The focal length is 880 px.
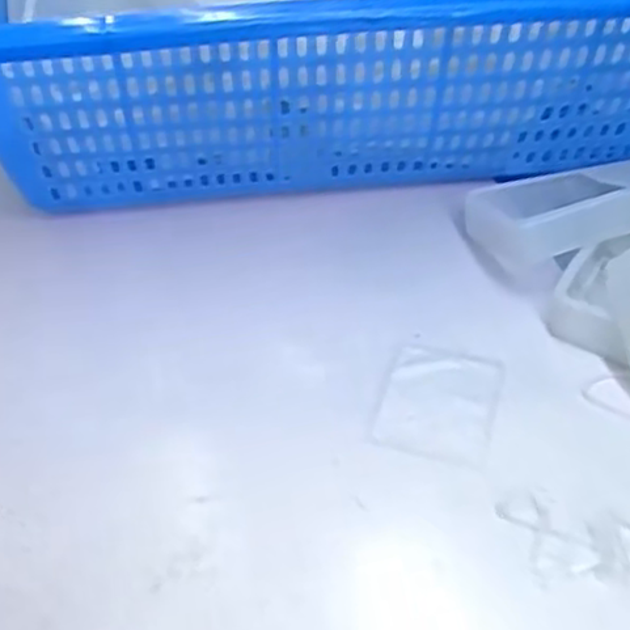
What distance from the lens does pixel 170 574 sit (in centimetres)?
29.6

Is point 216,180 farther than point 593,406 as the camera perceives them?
Yes

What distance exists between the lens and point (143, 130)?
37.7 cm

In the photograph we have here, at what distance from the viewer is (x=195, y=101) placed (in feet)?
1.201

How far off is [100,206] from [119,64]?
0.096 meters

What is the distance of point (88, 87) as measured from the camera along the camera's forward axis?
0.356m

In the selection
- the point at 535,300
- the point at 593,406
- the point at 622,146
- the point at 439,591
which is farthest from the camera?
the point at 622,146

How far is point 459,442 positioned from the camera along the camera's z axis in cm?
32.7

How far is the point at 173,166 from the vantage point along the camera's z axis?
1.313 ft

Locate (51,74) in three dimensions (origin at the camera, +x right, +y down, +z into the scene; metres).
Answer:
(-0.105, -0.096, 0.344)

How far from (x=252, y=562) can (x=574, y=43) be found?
0.784 ft

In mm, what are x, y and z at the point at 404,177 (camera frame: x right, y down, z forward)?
(43, -66, 423)

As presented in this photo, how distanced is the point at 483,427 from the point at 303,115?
0.493 feet

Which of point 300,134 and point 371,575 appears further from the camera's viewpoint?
point 300,134

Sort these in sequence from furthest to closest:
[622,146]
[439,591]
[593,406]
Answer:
[622,146] → [593,406] → [439,591]

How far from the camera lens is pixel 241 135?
1.260 feet

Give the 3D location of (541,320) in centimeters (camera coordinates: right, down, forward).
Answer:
(9.4, 0.2, 37.4)

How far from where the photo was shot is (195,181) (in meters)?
0.411

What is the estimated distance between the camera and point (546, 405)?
13.38 inches

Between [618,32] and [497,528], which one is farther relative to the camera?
[618,32]

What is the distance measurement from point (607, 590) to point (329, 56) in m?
0.217

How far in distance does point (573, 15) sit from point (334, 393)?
0.230 meters

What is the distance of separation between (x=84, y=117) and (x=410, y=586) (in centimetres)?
22.5
